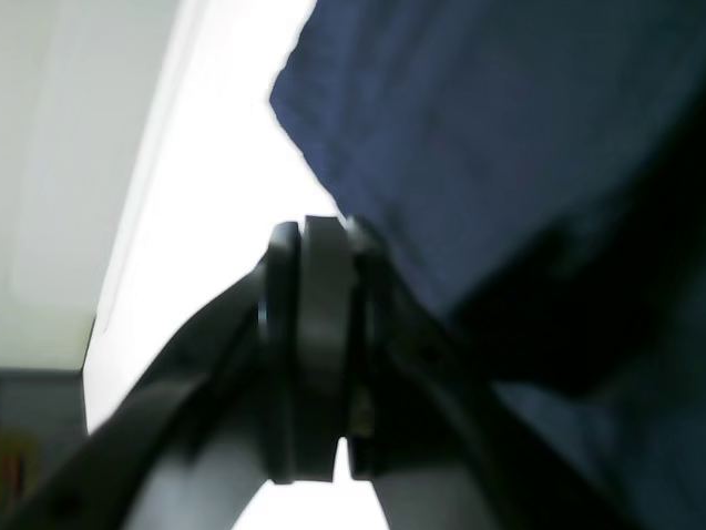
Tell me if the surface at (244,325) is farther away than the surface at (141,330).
no
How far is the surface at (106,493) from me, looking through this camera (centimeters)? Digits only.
5.9
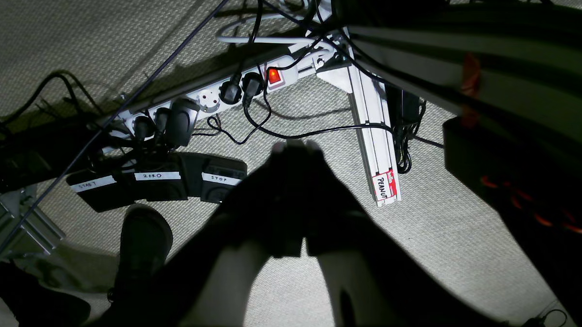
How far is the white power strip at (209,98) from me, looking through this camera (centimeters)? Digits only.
47.7
